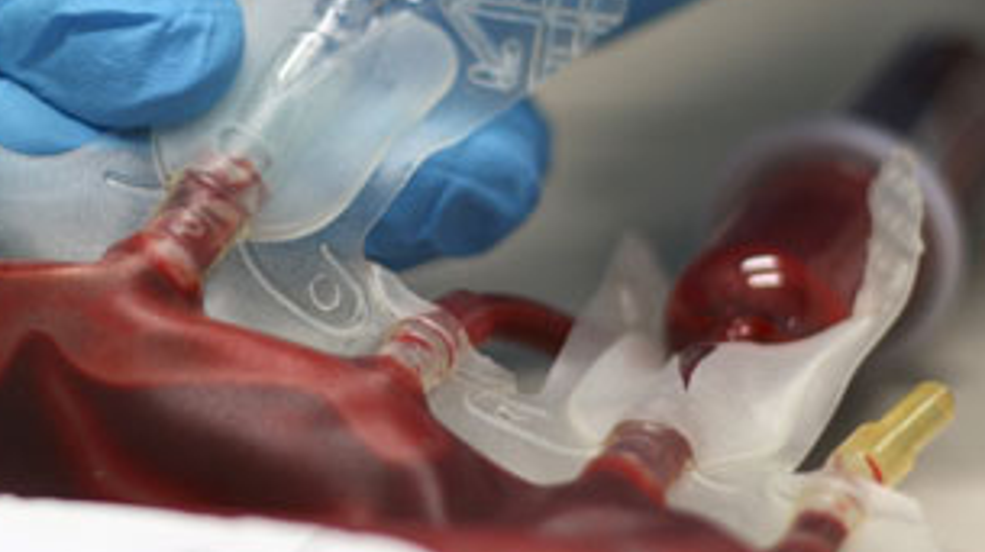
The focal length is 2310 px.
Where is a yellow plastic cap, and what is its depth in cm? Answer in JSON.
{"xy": [896, 437], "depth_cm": 24.7}
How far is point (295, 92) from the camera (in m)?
0.27
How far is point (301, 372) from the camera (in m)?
0.23
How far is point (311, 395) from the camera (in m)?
0.23
